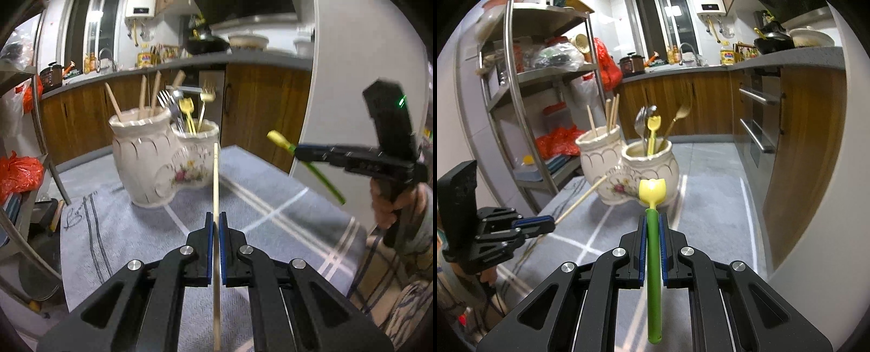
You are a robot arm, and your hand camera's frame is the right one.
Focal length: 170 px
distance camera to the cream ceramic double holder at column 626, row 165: 0.253 meters
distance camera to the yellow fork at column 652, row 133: 0.272 meters
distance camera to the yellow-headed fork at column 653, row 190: 0.139 meters
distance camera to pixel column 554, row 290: 0.051 meters
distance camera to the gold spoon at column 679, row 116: 0.253 meters
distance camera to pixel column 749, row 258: 0.167 meters
